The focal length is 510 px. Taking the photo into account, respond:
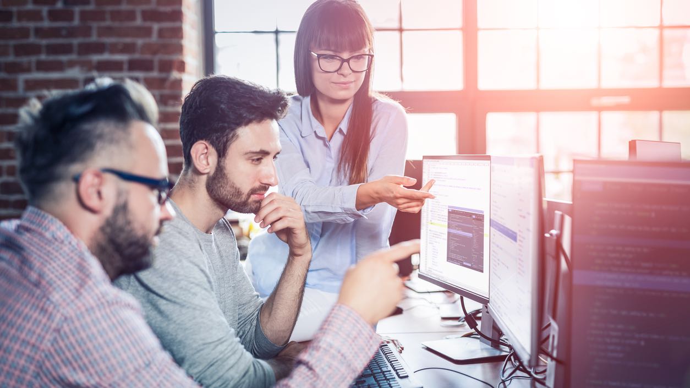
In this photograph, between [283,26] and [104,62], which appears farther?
[283,26]

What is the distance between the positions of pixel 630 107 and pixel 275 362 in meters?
2.84

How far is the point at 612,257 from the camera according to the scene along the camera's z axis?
0.87m

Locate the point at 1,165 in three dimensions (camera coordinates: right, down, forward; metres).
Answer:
(-1.71, -0.14, 2.54)

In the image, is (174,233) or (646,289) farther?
(174,233)

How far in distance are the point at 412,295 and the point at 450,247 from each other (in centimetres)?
64

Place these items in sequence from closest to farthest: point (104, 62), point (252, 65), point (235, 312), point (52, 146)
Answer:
point (52, 146) → point (235, 312) → point (104, 62) → point (252, 65)

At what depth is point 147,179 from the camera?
32.2 inches

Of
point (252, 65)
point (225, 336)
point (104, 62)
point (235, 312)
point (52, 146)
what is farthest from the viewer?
point (252, 65)

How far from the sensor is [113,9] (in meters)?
2.51

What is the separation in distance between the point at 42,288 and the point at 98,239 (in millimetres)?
119

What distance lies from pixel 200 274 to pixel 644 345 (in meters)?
0.85

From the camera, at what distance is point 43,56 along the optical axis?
253 cm

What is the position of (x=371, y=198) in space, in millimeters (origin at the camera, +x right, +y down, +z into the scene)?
(78, 13, 1529)

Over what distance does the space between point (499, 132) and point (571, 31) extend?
2.48ft

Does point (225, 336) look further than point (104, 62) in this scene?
No

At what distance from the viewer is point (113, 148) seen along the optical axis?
2.59 ft

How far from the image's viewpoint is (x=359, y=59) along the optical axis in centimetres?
171

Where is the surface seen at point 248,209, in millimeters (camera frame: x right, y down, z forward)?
(-258, 43, 1368)

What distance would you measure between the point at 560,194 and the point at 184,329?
2830 mm

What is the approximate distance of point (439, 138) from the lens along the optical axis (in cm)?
318

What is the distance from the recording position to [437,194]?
4.91 ft

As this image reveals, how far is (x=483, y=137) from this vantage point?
3146 mm
